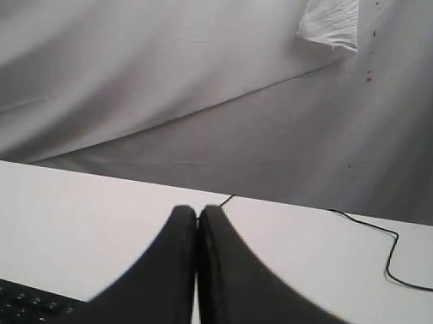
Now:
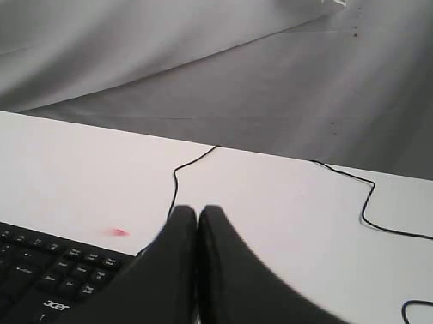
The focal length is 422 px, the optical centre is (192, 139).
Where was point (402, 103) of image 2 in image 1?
[420, 146]
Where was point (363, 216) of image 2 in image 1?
[388, 270]
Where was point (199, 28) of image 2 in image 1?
[212, 76]
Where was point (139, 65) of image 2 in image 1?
[154, 113]
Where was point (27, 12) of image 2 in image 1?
[45, 65]
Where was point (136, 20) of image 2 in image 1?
[150, 70]
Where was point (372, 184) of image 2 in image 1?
[395, 235]
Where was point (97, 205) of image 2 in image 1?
[113, 262]
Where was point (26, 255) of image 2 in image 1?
[41, 319]
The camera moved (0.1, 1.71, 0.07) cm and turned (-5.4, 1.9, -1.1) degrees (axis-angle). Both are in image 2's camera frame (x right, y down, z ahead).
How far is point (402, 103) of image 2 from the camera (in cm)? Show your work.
Match in image 1: (420, 146)
Lens distortion: small
Without the rotation = (420, 146) rotated by (5.4, -1.9, 1.1) degrees = (403, 111)
Parallax in y = 111 - 103 = 8 px, too small to triangulate
Depth by eye ≈ 102.1 cm
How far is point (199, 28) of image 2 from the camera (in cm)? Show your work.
Match in image 1: (212, 76)
Lens distortion: small
Without the rotation = (212, 76) rotated by (5.4, -1.9, 1.1) degrees = (200, 35)
Parallax in y = 35 - 28 = 7 px, too small to triangulate
Depth by eye ≈ 106.2 cm
